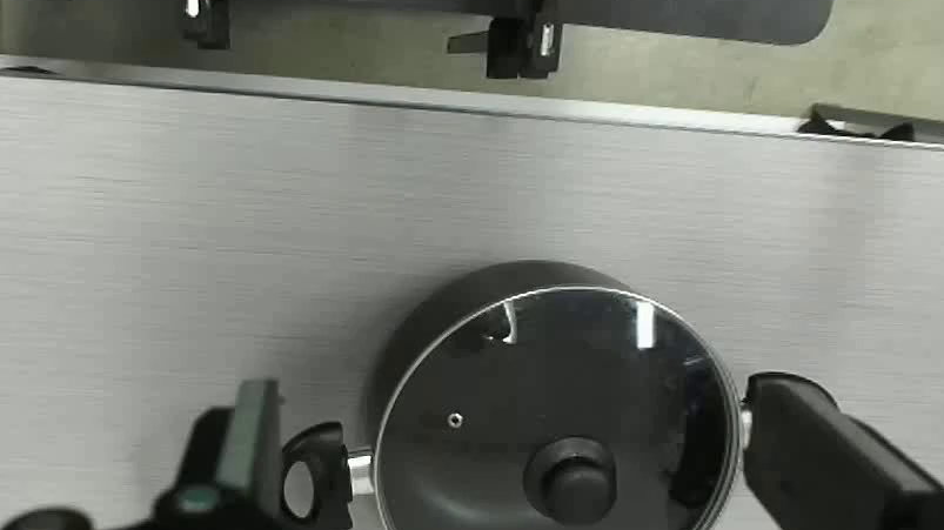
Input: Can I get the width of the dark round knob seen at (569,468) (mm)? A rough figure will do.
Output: 59
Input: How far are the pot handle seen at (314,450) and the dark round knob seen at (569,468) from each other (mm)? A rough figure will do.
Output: 168
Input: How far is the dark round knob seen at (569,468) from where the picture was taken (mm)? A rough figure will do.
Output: 563
